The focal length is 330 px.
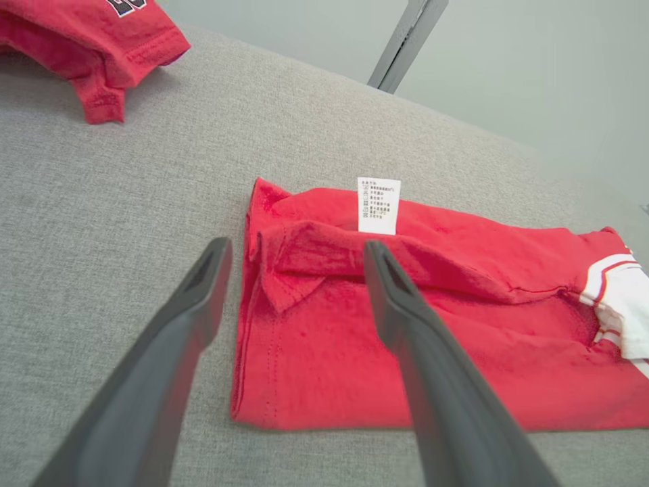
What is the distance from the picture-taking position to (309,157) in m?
0.273

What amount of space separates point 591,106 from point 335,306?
40.81 inches

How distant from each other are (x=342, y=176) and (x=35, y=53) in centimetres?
22.4

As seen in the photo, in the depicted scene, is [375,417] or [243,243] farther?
[243,243]

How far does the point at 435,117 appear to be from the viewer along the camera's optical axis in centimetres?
46.3

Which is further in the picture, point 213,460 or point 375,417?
point 375,417

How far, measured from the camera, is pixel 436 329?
0.251 ft

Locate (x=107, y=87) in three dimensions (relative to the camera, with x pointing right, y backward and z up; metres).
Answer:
(-0.141, -0.195, 0.102)

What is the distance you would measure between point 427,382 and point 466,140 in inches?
17.35

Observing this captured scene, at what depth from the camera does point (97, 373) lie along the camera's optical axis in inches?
5.46

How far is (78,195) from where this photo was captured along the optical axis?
0.173m

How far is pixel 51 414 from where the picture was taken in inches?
4.95

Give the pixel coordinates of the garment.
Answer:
[464, 337]

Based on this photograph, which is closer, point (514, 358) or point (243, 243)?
point (243, 243)

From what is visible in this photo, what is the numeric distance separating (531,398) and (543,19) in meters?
0.832

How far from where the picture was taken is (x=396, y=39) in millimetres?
731

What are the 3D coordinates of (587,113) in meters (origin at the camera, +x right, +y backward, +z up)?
(0.682, -0.895, 0.338)

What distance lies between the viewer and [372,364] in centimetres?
19.0
